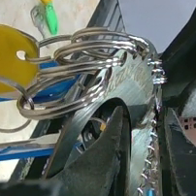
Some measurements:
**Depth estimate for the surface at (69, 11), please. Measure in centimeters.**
54.0 centimeters

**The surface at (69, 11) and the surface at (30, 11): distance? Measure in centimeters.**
12.3 centimeters

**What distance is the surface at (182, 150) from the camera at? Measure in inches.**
3.9 inches

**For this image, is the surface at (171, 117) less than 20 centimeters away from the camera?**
Yes

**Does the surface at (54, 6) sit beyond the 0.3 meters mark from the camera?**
Yes

